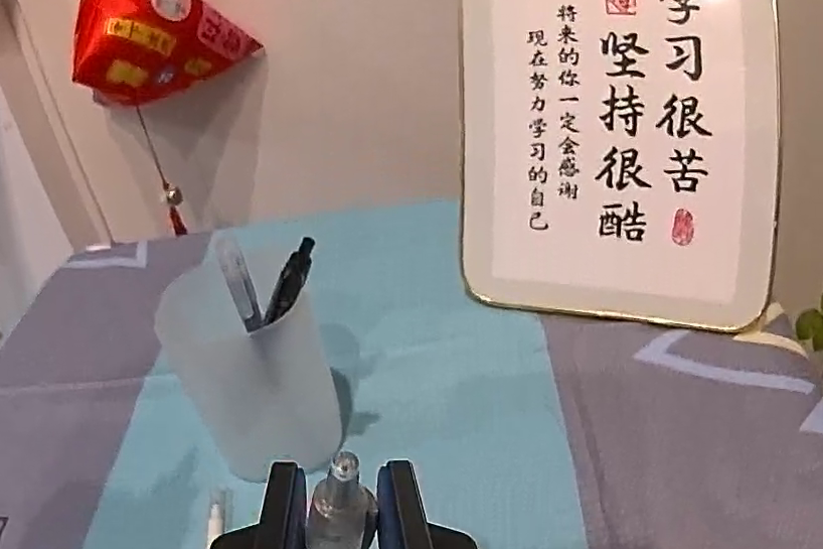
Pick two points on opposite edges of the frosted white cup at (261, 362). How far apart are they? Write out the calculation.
Real span ≈ 6.6 cm
Endpoints: (181, 383), (322, 347)
Span in the image = sqrt((322 - 181)^2 + (383 - 347)^2) = 146 px
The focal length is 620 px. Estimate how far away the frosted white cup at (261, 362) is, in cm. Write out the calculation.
Distance from the camera = focal length * real span / span in the image = 620 * 6.6 / 146 = 28.0 cm
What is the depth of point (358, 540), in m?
0.110
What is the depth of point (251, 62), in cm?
64.4
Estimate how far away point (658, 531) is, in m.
0.234
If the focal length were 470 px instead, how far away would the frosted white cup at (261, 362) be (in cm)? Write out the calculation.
Distance from the camera = focal length * real span / span in the image = 470 * 6.6 / 146 = 21.2 cm
